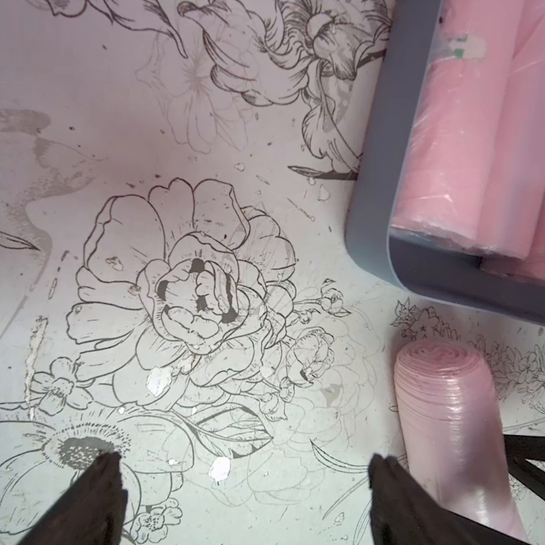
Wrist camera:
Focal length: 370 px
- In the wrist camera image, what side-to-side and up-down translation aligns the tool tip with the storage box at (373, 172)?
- I'd say 6.0cm to the right and 4.5cm up.
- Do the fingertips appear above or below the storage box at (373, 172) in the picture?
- In the picture, the fingertips are below the storage box at (373, 172).
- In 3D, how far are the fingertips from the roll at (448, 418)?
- About 14.8cm.
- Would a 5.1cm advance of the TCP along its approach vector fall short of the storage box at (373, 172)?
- yes
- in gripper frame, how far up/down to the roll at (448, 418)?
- Go 6.8cm down.
